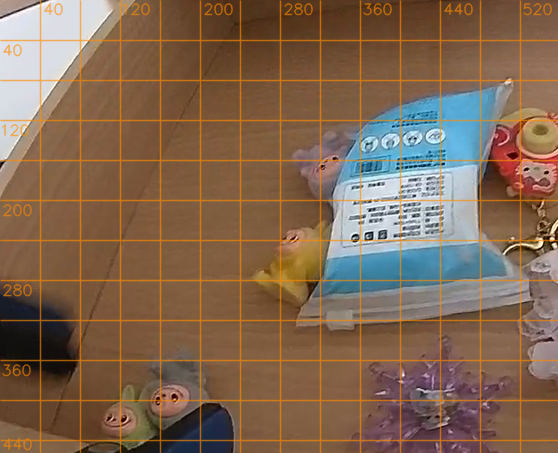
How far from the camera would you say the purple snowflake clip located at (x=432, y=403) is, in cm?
26.8 cm
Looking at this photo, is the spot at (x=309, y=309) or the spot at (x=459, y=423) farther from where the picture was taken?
The spot at (x=309, y=309)
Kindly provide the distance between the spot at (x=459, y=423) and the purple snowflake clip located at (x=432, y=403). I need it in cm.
1.7 cm
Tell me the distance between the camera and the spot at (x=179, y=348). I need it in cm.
33.6 cm
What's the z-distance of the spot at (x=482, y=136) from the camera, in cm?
31.1 cm
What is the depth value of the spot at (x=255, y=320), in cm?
33.4 cm
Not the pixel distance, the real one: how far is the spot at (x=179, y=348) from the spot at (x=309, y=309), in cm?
8.1 cm
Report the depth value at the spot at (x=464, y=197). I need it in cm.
29.4 cm
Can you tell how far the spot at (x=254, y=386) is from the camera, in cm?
30.9 cm
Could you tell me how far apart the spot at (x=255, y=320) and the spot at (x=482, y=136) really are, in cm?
16.4 cm
